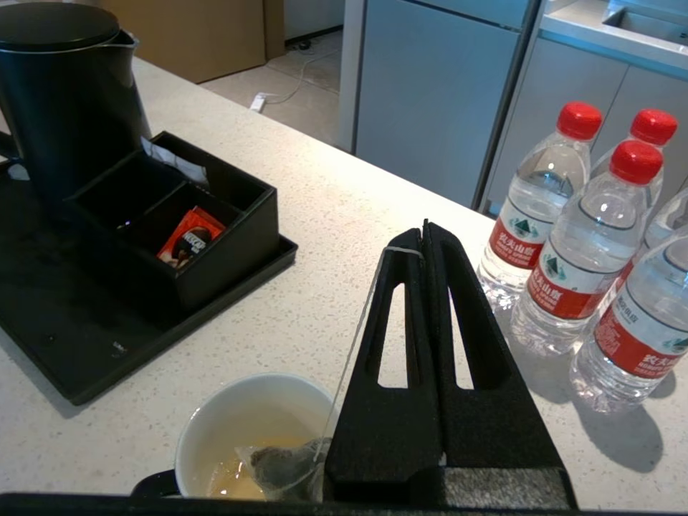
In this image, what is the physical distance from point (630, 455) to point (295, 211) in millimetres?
416

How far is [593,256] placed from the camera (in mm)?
331

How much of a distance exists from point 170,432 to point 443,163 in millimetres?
1436

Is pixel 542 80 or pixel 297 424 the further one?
pixel 542 80

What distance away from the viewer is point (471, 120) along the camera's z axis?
1482 millimetres

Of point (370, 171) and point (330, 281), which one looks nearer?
point (330, 281)

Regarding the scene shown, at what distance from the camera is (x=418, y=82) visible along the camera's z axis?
5.074ft

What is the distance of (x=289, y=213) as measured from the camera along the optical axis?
1.831ft

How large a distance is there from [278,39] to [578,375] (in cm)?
281.0

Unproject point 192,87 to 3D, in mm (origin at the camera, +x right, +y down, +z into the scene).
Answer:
(-249, -281, 786)

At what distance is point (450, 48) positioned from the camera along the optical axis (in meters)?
1.419

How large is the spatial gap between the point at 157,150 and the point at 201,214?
0.081 metres

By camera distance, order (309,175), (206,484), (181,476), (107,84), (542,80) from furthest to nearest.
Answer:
(542,80) > (309,175) > (107,84) > (206,484) > (181,476)

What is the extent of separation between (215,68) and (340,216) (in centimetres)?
235.9

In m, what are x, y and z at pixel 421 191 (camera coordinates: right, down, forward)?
(0.103, -0.087, 0.603)

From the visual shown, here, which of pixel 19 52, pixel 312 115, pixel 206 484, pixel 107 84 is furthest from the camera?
pixel 312 115

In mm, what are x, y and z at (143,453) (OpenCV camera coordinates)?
(-145, 142, 347)

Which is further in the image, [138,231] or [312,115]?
[312,115]

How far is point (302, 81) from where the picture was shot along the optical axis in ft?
8.549

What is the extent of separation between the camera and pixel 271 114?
7.583ft

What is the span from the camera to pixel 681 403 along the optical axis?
14.92 inches

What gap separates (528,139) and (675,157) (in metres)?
0.428

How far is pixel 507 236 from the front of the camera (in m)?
0.407
